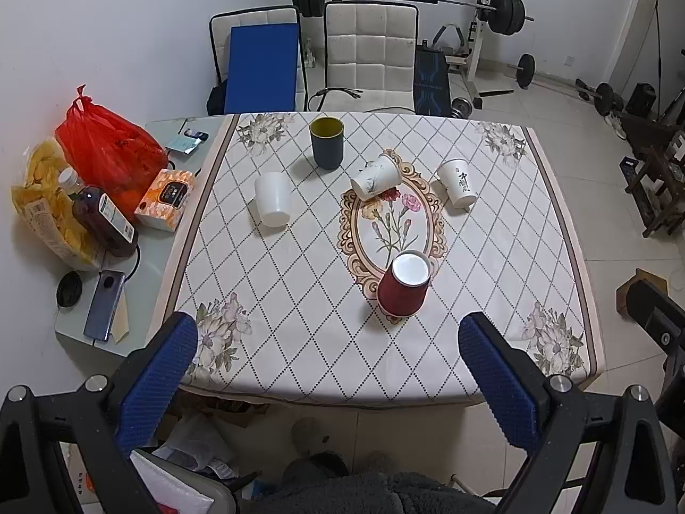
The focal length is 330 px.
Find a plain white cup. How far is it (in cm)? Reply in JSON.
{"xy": [272, 199], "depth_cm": 63.1}
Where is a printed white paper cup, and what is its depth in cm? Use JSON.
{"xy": [375, 177], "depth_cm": 65.2}
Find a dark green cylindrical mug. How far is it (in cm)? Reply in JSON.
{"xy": [327, 141], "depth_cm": 66.7}
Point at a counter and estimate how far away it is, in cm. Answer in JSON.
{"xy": [510, 241], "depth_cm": 61.2}
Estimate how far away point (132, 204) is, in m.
0.652
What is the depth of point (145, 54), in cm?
83.5
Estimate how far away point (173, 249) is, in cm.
64.6
